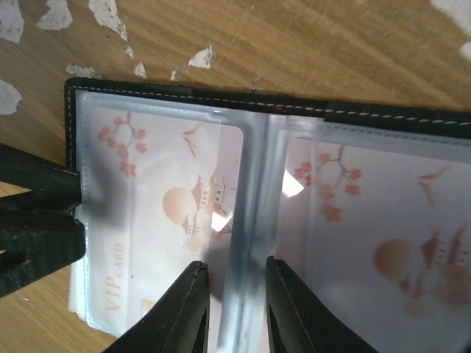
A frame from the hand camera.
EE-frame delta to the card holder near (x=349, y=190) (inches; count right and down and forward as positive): [1.2, -1.3, 0.0]
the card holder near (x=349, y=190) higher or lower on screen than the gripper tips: higher
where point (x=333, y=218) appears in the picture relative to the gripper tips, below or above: above
